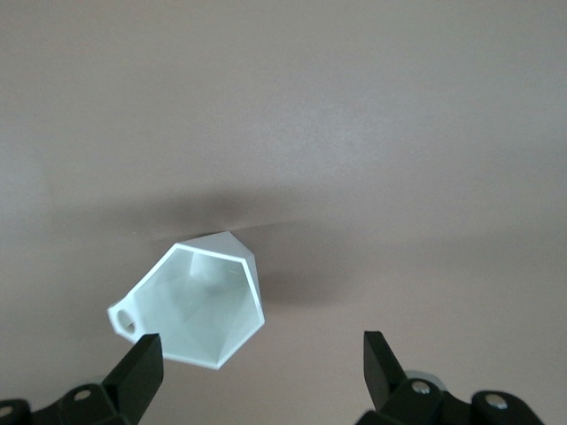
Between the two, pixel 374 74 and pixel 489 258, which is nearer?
pixel 374 74

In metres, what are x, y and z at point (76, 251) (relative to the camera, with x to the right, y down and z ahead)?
(-0.192, 0.035, 0.312)

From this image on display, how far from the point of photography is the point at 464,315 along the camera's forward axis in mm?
332

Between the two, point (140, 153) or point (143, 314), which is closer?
point (143, 314)

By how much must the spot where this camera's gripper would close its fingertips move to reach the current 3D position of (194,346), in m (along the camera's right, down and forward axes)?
(-0.054, 0.034, 0.078)

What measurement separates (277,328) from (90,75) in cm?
28.2

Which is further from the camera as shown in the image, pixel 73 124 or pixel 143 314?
pixel 73 124

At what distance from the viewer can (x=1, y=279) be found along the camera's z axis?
31.3cm

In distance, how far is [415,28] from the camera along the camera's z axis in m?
0.297

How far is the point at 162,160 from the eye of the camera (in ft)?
0.998

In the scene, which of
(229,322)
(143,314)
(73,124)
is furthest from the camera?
(73,124)

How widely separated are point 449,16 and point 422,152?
0.119 metres

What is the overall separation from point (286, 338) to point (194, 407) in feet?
0.379

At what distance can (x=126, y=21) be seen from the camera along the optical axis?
0.289 meters

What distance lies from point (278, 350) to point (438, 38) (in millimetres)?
321

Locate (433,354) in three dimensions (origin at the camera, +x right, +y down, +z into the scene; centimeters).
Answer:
(14.6, 13.9, 33.6)

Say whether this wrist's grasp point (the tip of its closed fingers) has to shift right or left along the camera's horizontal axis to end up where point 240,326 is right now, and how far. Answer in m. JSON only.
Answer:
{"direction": "left", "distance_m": 0.024}

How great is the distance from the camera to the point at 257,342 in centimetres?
32.9

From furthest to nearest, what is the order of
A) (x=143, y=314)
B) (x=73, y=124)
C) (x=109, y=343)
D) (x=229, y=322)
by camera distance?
1. (x=109, y=343)
2. (x=73, y=124)
3. (x=229, y=322)
4. (x=143, y=314)

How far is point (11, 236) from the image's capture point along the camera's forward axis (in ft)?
1.010

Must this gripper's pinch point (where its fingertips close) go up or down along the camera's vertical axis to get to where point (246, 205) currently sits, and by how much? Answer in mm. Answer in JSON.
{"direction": "up", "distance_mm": 67}

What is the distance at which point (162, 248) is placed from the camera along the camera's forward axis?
0.314 metres

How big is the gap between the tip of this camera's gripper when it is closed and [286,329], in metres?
0.173

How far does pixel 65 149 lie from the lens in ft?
0.984

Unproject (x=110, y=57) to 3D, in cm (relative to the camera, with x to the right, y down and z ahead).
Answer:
(-15.1, -13.5, 29.2)

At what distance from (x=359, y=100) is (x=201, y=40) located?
0.479 feet

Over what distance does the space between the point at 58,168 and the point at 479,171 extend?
1.253 feet
